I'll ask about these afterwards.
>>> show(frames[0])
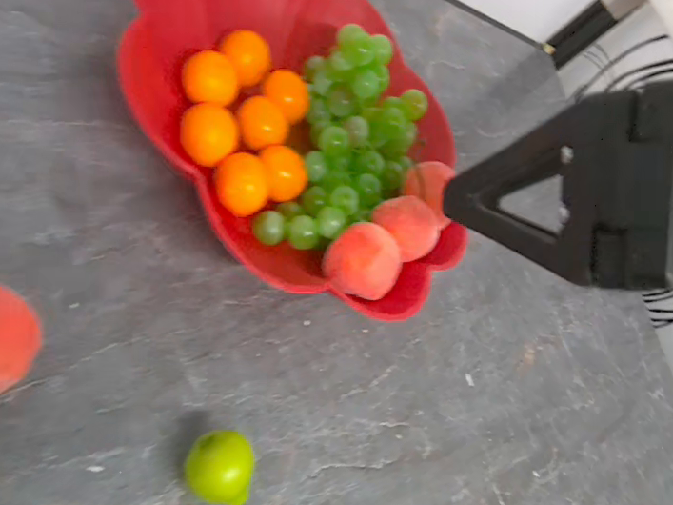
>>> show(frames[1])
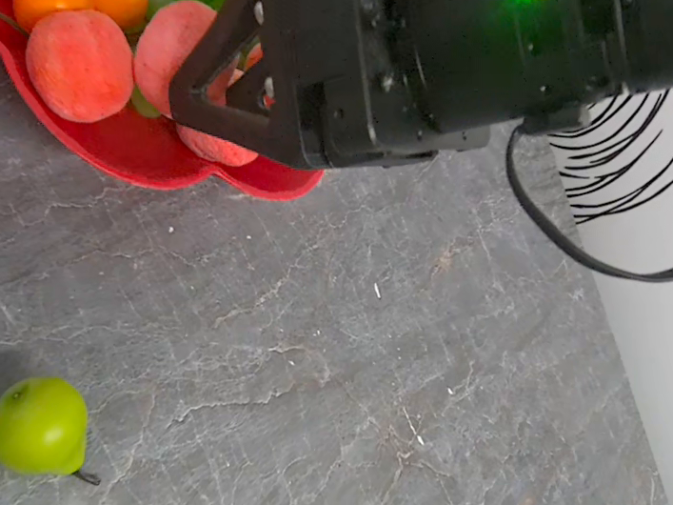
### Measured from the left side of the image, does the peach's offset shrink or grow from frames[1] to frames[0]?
grow

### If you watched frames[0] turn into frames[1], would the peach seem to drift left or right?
left

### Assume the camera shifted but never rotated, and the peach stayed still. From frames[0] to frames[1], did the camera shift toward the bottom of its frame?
yes

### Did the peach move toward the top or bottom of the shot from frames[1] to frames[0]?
bottom

